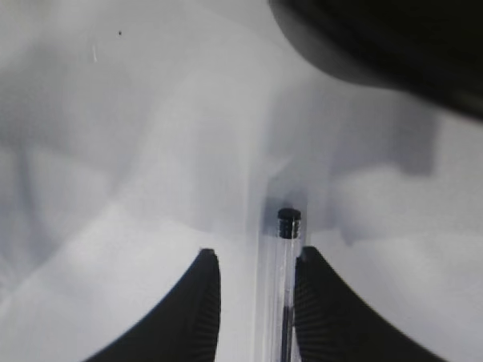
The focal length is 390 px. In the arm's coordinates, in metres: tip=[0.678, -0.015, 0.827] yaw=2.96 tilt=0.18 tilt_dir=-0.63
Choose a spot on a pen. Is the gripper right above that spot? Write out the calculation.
Pen: at (279, 297)
Going straight down, the gripper lands at: (264, 222)
Offset right in the picture ≈ 0.007 m
Offset up in the picture ≈ -0.030 m
Picture right, in the arm's axes = (cos(yaw), sin(yaw)) = (cos(2.96), sin(2.96)) = (-0.984, 0.181)
Picture up, in the arm's axes = (-sin(yaw), cos(yaw)) = (-0.181, -0.984)
Move = offset right · picture right + offset up · picture up = 0.007 · (-0.984, 0.181) + (-0.030) · (-0.181, -0.984) = (-0.001, 0.031) m
Target = tip + move = (0.678, -0.015) + (-0.001, 0.031) = (0.677, 0.016) m
Distance to move = √((-0.001)² + 0.031²) = 0.031 m
Lined up (within 0.02 m)? 0.031 ≥ 0.02, so no
